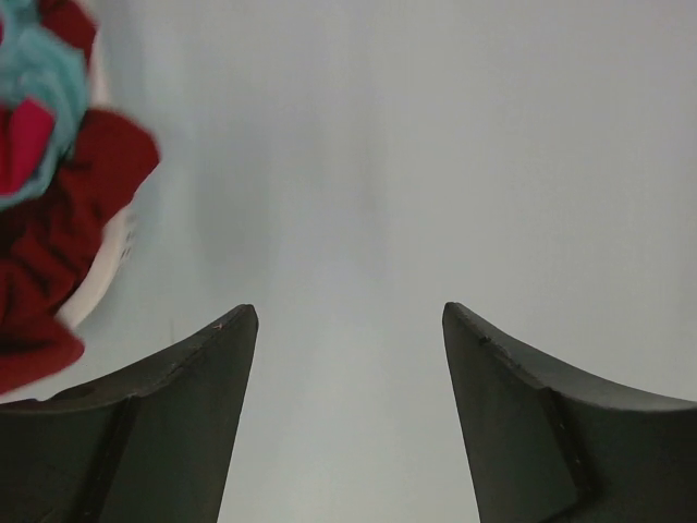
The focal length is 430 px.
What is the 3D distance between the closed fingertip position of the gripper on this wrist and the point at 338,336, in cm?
16.5

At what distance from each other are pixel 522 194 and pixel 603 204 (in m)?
0.07

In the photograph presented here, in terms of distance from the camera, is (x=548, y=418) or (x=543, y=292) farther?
(x=543, y=292)

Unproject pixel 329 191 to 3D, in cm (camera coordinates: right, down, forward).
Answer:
(-1.6, -5.3, 30.5)

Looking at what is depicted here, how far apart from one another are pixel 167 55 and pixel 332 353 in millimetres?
238

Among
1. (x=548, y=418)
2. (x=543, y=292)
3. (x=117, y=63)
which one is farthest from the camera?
(x=543, y=292)

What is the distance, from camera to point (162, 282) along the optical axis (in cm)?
29.7

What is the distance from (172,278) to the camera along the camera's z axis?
297 mm

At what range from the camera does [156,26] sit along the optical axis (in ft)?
0.94

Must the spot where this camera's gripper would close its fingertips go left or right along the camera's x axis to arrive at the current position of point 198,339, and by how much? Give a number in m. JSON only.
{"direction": "left", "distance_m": 0.038}

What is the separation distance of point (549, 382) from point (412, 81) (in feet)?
0.90

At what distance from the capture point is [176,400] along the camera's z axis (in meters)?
0.09

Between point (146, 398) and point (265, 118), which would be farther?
point (265, 118)

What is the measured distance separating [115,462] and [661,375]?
1.315 feet

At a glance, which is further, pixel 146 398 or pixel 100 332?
pixel 100 332

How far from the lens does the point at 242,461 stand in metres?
0.31

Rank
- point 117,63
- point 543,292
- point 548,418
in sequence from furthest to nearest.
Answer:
1. point 543,292
2. point 117,63
3. point 548,418

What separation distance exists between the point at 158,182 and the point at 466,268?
0.23 meters

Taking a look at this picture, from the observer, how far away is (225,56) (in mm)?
293

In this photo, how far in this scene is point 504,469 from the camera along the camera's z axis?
0.09 m

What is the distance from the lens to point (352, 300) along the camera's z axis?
0.31 m

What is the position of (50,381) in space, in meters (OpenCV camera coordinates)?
(-0.210, 0.081, 0.292)

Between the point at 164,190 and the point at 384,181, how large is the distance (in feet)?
0.51

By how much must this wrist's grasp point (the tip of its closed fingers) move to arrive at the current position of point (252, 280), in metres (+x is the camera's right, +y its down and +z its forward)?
(-0.069, -0.007, 0.153)

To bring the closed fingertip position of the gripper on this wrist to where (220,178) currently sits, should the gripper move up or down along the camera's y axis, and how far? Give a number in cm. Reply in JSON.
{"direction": "up", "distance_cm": 7.8}

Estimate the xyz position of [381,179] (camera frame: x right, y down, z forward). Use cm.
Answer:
(2.1, -6.2, 30.8)

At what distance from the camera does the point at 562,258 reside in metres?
0.33
